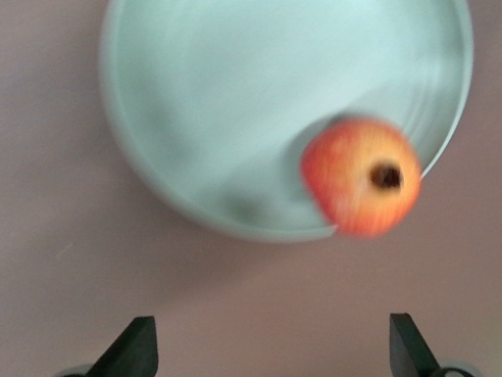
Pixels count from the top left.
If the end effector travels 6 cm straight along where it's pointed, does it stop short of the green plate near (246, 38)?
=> Yes.
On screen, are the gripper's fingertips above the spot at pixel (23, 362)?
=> Yes.
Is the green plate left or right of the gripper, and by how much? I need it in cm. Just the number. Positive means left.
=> +2.1
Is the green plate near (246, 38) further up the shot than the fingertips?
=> Yes.
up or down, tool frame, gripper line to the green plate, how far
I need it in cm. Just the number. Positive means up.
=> +13.6
